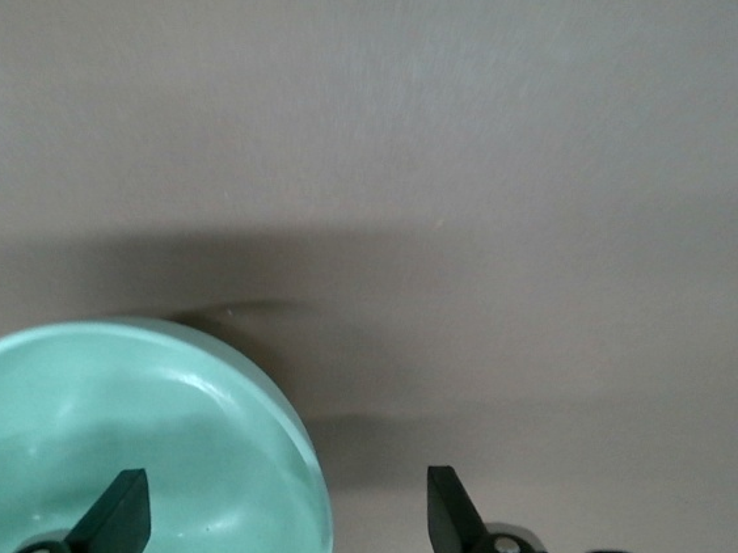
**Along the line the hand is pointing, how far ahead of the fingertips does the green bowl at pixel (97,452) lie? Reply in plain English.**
Along the gripper's pointing direction, the green bowl at pixel (97,452) lies ahead of the fingertips by 2.6 cm.

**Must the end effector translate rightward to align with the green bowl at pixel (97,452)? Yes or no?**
No.

